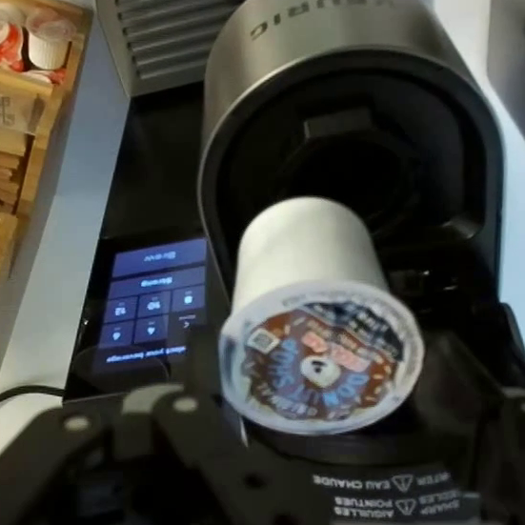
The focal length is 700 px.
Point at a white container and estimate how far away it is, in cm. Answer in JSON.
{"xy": [321, 350], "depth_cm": 15.8}
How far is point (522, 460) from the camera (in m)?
0.103
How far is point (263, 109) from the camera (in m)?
0.259
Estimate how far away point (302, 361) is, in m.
0.160
